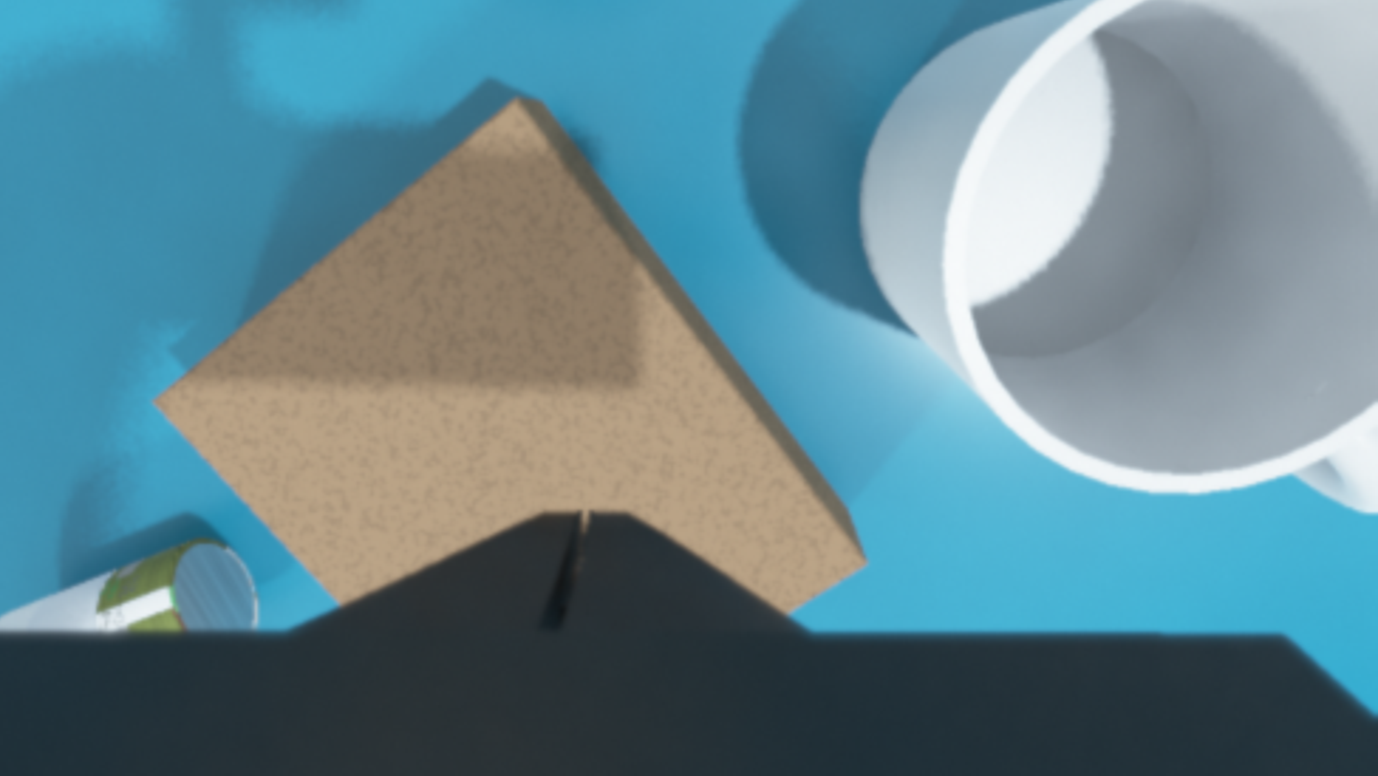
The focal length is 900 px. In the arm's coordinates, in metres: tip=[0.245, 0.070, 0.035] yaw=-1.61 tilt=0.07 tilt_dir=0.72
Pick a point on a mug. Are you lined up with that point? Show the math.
Mug: at (1155, 222)
Spot straight below the gripper: (633, 364)
Error right in the image ≈ 0.122 m
Error up in the image ≈ 0.029 m
Image right, in the arm's axes = (cos(yaw), sin(yaw)) = (cos(-1.61), sin(-1.61)) = (-0.039, -0.999)
Image up, in the arm's axes = (-sin(yaw), cos(yaw)) = (0.999, -0.039)
Move = error right × image right + error up × image up = 0.122 × (-0.039, -0.999) + 0.029 × (0.999, -0.039) = (0.024, -0.123) m
New position = tip + move = (0.245, 0.070) + (0.024, -0.123) = (0.269, -0.053) m
Length of the move = √(0.024² + (-0.123)²) = 0.125 m
Lined up (within 0.02 m)? 0.125 ≥ 0.02, so no
